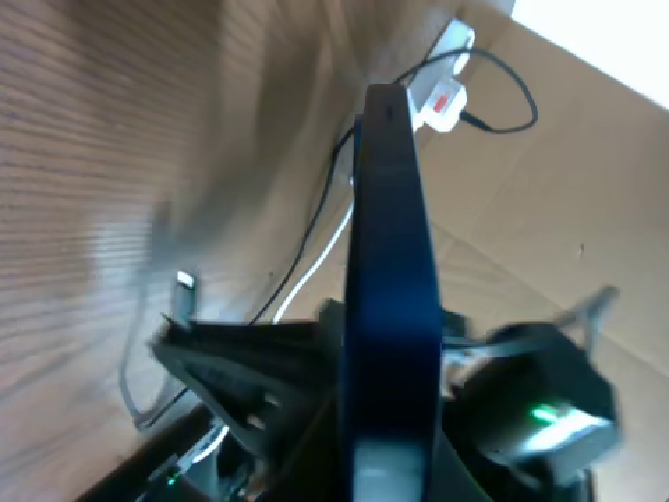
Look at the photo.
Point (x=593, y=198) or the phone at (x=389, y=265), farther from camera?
Point (x=593, y=198)
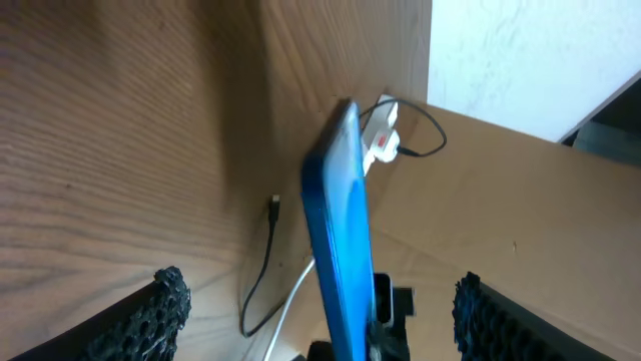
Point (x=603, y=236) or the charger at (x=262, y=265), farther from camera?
Point (x=603, y=236)
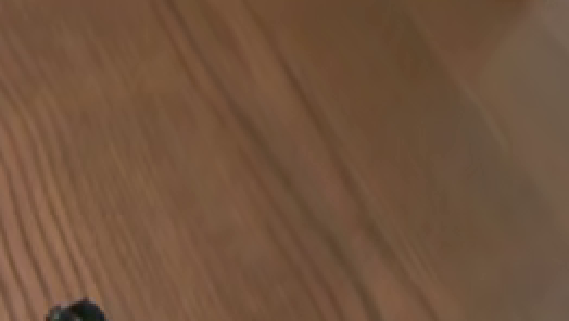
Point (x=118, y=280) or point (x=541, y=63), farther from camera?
Point (x=541, y=63)
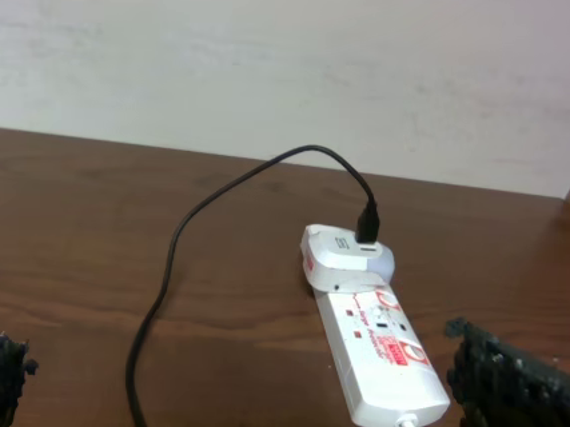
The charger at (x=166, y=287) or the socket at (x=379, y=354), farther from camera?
The charger
